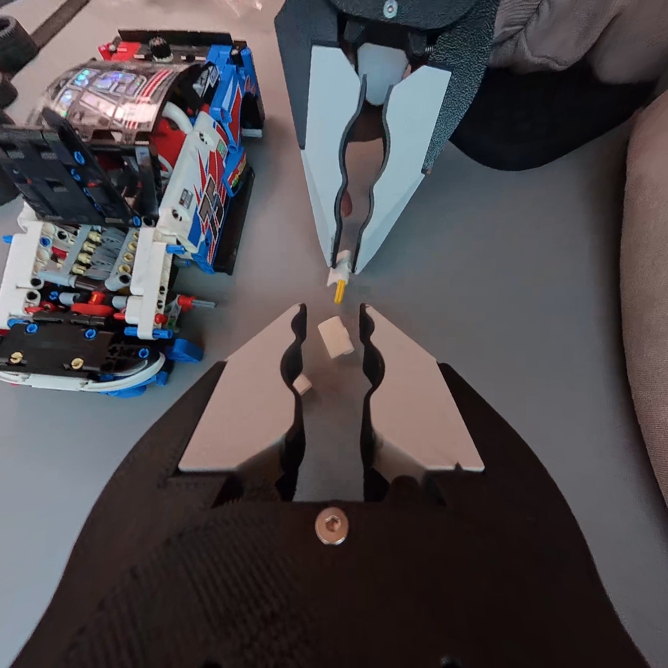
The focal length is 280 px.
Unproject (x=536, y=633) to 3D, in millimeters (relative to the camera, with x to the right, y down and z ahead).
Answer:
(28, 42, 39)

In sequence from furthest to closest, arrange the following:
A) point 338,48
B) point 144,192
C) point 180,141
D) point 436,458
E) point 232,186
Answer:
point 232,186 → point 180,141 → point 144,192 → point 338,48 → point 436,458

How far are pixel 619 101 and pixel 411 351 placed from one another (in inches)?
11.95

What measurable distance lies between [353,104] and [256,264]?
4.39 inches

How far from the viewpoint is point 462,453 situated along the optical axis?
0.067m

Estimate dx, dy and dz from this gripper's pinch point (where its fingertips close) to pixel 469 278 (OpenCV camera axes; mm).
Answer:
(94, -24, 42)

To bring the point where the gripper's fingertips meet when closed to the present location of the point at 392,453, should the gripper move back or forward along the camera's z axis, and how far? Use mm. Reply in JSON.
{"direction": "back", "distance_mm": 85}

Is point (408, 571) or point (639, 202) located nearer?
point (408, 571)

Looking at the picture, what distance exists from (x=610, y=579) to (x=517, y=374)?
101 mm

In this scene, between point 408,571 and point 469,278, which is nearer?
point 408,571

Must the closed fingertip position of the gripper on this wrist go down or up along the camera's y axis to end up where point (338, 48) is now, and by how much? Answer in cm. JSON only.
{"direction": "up", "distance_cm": 11.6}

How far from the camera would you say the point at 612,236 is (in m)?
0.204

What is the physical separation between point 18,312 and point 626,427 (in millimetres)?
345

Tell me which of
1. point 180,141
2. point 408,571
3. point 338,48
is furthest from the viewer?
point 180,141

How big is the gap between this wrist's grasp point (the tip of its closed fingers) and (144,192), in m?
0.124

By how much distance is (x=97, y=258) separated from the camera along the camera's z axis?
0.536 feet

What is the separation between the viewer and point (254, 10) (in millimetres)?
320

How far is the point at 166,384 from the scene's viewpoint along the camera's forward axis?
17.2 cm

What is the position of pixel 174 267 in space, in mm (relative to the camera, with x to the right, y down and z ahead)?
(-111, -46, 195)

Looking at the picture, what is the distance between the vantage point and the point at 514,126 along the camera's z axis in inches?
8.67

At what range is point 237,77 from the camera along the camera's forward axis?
8.14 inches

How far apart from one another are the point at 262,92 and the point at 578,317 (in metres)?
0.330

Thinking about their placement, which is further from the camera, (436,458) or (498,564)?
(436,458)

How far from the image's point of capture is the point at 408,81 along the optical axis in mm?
130

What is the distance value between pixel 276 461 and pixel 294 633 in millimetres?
33

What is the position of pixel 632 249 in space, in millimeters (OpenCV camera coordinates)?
(180, -51, 169)

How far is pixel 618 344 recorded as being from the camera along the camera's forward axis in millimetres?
175
